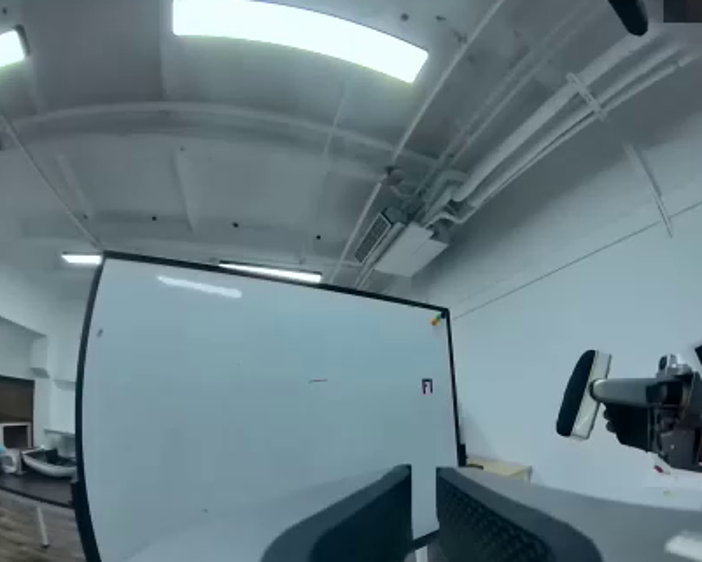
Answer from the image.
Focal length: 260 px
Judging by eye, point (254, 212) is 3.45m from the camera.
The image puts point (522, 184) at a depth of 2.14m.
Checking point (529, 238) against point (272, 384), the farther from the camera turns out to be point (529, 238).
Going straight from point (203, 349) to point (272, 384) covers 0.20m.
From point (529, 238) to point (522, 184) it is 0.60m.
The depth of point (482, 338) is 2.16m.
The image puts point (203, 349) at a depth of 0.67m.
